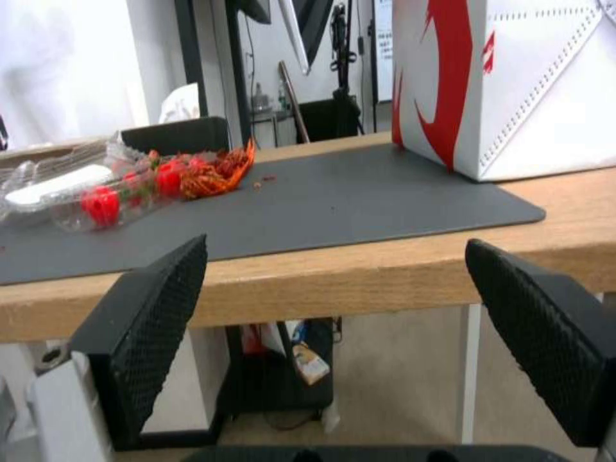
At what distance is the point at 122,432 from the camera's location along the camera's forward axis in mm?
72

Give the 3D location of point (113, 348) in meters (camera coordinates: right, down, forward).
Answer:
(-0.042, 0.019, 0.068)

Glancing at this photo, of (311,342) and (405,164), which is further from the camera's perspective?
(311,342)

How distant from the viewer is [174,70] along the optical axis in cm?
98.7

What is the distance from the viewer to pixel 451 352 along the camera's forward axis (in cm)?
135.1

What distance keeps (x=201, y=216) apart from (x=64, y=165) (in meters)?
0.279

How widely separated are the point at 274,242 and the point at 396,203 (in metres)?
0.102

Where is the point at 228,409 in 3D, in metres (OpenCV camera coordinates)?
(-0.294, 0.486, 1.143)

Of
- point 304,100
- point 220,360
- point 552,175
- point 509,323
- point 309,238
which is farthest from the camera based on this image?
point 304,100

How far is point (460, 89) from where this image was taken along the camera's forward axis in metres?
0.276

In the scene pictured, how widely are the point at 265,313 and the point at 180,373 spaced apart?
102.5cm

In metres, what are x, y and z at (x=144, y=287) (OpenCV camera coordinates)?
(-0.045, 0.011, 0.086)

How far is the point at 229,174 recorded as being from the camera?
0.403 meters

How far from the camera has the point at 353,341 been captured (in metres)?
1.458

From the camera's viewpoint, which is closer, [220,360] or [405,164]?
[405,164]

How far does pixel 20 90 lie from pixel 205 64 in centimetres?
50.8

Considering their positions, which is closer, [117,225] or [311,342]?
[117,225]

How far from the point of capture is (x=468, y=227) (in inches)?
7.55

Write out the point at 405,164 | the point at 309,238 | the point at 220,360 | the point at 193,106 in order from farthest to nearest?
the point at 220,360
the point at 193,106
the point at 405,164
the point at 309,238

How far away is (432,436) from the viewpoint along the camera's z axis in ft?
3.395

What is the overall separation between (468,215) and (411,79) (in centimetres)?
21.1

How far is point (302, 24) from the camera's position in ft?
4.161

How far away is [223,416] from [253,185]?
0.990 m
